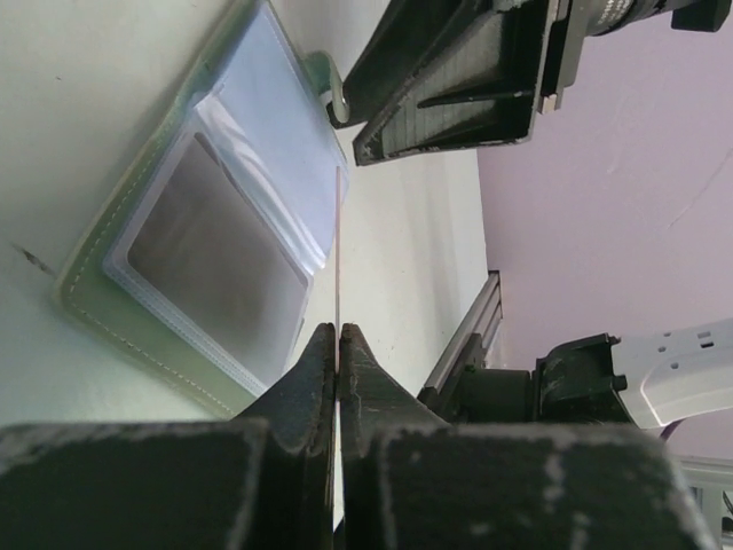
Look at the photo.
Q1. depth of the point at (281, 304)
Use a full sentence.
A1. The point at (281, 304) appears at a camera distance of 7.8 inches.

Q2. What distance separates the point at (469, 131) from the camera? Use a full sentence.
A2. Relative to the camera, the point at (469, 131) sits at a depth of 9.2 inches.

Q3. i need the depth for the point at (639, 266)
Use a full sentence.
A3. The distance from the camera to the point at (639, 266) comes out to 27.0 inches.

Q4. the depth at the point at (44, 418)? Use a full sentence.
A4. Measured from the camera, the point at (44, 418) is 4.5 inches away.

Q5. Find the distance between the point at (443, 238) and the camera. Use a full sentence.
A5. As far as I can tell, the point at (443, 238) is 18.7 inches from the camera.

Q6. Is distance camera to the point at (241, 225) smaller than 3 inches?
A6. no

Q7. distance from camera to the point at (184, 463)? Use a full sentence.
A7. The point at (184, 463) appears at a camera distance of 1.3 inches.

